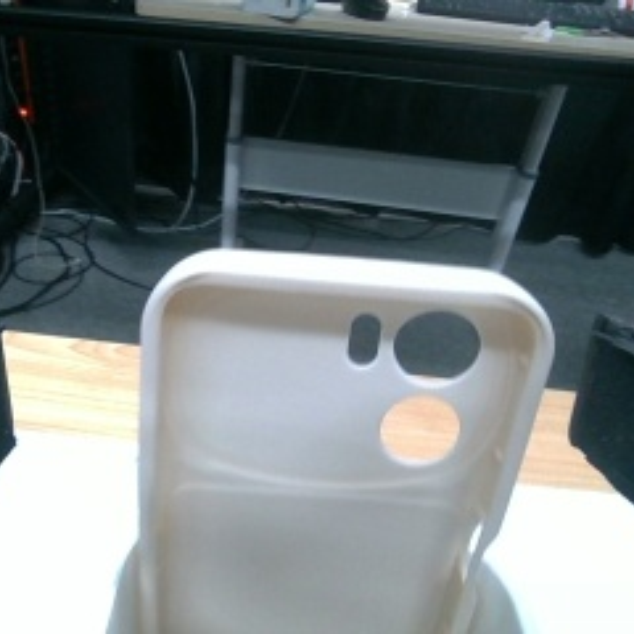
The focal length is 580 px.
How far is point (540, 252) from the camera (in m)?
1.965
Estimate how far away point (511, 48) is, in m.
0.850
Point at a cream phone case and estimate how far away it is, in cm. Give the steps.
Pixel: (318, 447)
Edges: (142, 436), (518, 471)
Size in pixels = sqrt((518 - 142)^2 + (471 - 436)^2) = 378 px
Actual size ≈ 8.3 cm
Depth = focal length * actual size / size in pixels = 580 * 8.3 / 378 = 12.7 cm
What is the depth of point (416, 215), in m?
2.013
